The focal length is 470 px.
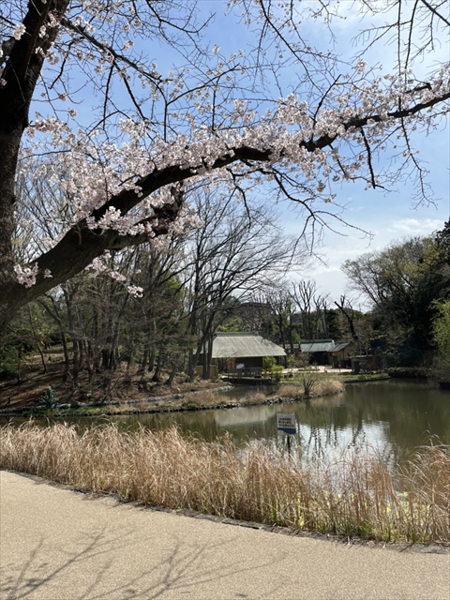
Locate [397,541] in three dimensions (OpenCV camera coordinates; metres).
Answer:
(1.31, 1.83, 3.54)

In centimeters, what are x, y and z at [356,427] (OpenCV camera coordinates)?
(374, 363, 1328)

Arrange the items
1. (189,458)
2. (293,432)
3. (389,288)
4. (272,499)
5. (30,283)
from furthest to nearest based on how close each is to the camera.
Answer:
(389,288), (293,432), (189,458), (272,499), (30,283)

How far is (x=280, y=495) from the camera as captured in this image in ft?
14.1

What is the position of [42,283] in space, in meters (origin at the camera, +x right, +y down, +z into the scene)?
(-0.96, -0.09, 2.46)

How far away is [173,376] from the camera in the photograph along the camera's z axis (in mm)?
25031

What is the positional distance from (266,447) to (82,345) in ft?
63.1

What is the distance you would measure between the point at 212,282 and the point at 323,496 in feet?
70.4

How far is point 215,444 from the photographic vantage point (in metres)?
5.57

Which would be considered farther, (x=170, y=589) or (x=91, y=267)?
(x=91, y=267)

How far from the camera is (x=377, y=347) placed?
35688 millimetres

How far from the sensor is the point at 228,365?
37.3 metres

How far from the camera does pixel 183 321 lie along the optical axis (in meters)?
25.4

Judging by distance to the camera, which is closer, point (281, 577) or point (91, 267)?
point (281, 577)

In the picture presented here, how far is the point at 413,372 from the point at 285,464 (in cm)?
2670

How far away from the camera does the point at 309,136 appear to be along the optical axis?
12.5ft

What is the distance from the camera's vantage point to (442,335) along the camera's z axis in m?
23.8

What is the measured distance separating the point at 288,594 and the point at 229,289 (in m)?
23.1

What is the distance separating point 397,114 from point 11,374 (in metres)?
25.1

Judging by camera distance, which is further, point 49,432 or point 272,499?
point 49,432

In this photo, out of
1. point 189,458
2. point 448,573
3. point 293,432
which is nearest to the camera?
point 448,573

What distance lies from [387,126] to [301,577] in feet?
11.4

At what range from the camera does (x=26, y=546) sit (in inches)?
140
